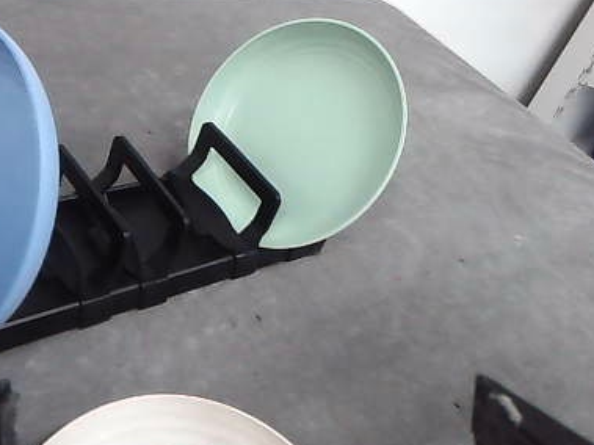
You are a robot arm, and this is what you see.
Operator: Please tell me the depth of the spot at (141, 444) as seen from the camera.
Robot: 43.3 centimetres
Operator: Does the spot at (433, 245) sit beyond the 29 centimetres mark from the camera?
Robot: yes
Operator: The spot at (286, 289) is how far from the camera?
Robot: 59.6 centimetres
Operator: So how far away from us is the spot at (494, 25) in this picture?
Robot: 147.8 centimetres
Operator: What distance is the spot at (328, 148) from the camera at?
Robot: 60.7 centimetres
